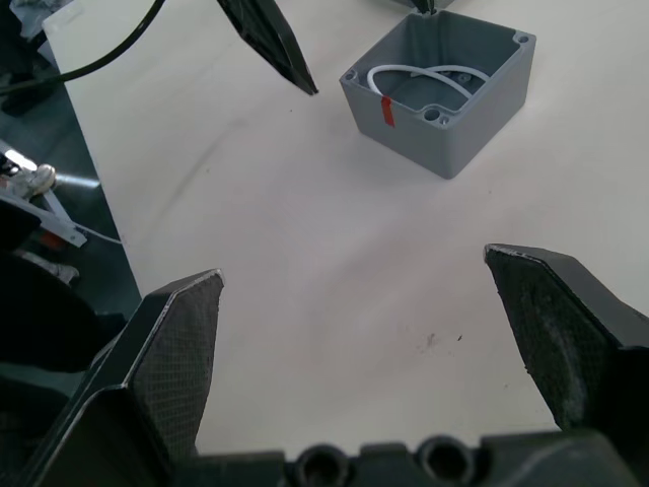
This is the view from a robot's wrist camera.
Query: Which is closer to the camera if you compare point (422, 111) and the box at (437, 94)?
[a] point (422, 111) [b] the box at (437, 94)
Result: [a] point (422, 111)
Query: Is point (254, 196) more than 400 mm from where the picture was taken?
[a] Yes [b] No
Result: [b] No
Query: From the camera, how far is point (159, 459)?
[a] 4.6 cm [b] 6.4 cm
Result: [b] 6.4 cm
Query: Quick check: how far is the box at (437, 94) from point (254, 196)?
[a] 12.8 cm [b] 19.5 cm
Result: [a] 12.8 cm
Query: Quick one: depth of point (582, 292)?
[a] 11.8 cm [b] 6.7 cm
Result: [b] 6.7 cm
